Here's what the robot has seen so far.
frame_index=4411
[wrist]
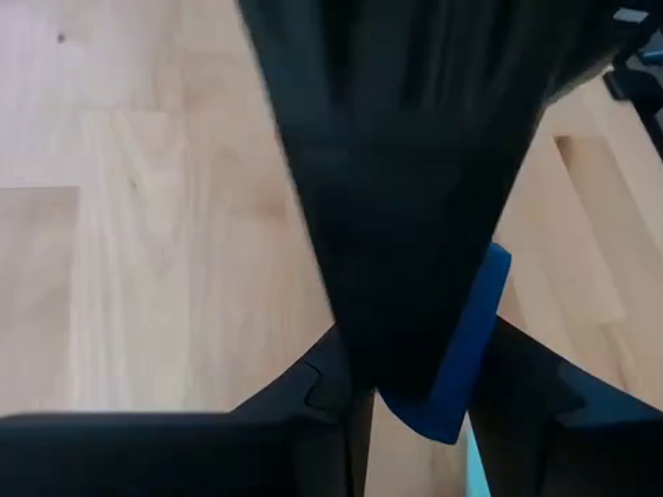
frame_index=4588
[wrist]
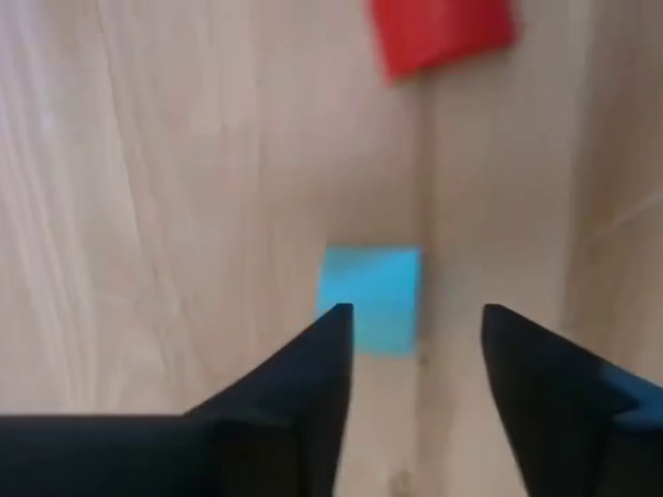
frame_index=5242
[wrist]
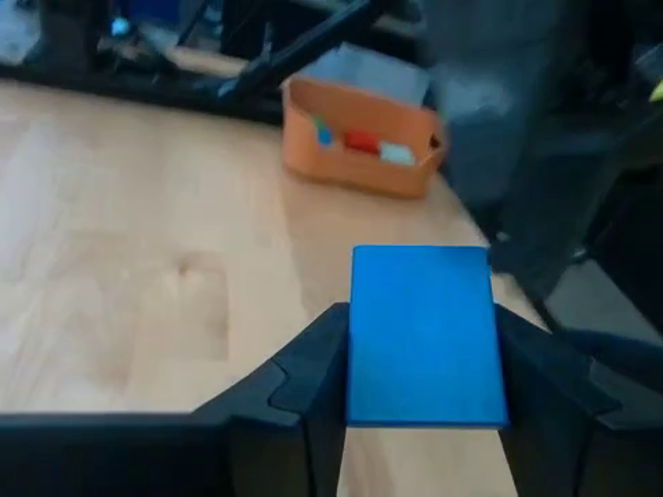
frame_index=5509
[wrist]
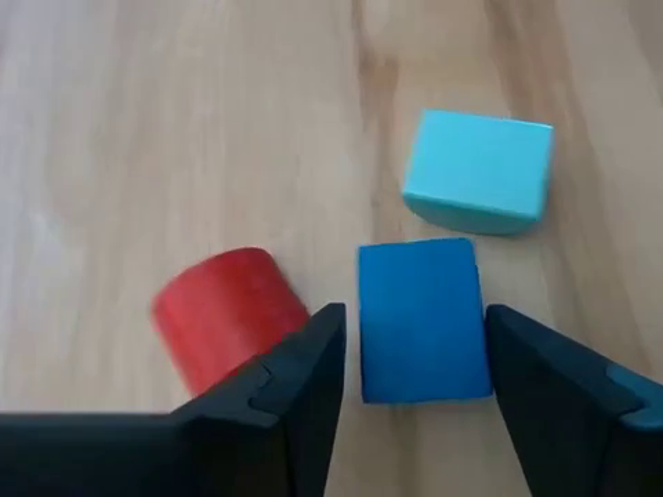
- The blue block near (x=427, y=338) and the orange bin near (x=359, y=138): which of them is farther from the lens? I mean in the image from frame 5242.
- the orange bin
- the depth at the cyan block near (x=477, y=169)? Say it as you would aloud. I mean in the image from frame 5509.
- one hundred sixteen millimetres
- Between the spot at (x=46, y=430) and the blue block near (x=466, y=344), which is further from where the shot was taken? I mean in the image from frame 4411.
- the blue block near (x=466, y=344)
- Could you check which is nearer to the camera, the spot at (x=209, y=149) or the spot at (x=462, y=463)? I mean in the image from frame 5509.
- the spot at (x=462, y=463)
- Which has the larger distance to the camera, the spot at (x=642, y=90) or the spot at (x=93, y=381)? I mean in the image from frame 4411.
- the spot at (x=642, y=90)
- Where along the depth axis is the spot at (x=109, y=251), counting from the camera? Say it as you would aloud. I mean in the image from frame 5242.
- two hundred eighty-four millimetres
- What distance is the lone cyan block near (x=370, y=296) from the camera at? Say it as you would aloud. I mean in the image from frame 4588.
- one hundred thirty-seven millimetres
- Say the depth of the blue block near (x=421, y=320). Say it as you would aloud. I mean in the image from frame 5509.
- one hundred four millimetres
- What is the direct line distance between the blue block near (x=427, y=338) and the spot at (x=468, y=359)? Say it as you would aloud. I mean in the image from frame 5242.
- nine millimetres
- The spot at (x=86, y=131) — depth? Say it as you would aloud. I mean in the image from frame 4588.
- one hundred forty-nine millimetres
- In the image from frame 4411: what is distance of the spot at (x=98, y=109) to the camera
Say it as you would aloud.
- two hundred thirty-four millimetres
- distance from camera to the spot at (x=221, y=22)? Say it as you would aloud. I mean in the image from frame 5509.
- one hundred seventy-five millimetres
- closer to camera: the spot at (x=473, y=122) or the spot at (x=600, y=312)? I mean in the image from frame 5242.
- the spot at (x=473, y=122)
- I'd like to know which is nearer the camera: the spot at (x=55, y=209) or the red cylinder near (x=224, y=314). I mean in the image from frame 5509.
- the red cylinder near (x=224, y=314)
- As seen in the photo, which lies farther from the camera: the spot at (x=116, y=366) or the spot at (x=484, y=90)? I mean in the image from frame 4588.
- the spot at (x=116, y=366)
